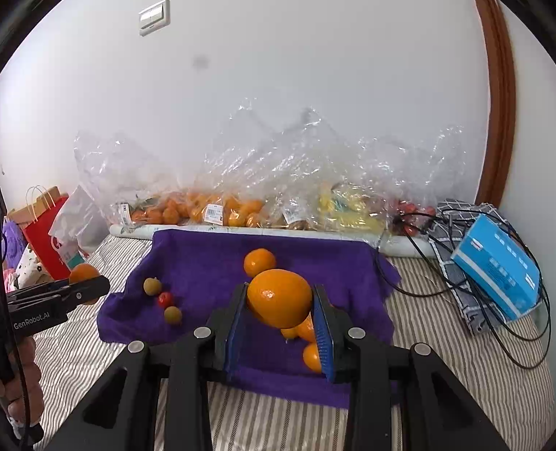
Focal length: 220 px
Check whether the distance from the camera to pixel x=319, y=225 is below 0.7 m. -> Yes.
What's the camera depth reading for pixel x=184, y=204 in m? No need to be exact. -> 0.47 m.
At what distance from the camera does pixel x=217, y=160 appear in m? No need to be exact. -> 0.41 m.
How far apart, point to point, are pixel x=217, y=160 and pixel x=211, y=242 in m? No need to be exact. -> 0.17 m.
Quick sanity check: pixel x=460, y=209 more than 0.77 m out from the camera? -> No.
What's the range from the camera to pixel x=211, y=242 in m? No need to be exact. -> 0.35 m.
